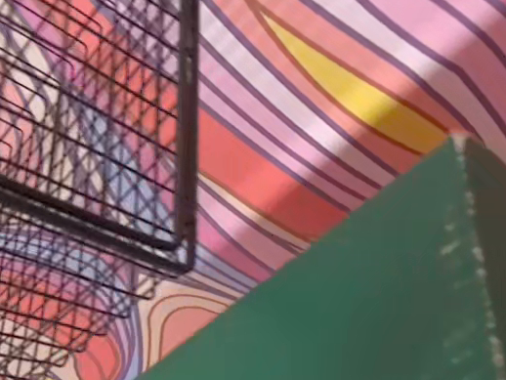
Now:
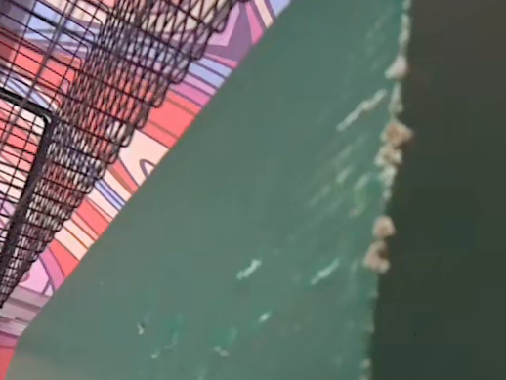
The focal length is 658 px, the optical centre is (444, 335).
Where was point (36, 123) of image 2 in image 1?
out of view
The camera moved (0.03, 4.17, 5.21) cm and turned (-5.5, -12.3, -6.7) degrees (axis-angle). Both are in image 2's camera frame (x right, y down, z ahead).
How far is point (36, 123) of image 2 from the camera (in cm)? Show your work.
Same point in image 1: out of view, so can't triangulate
Depth ≈ 46.0 cm
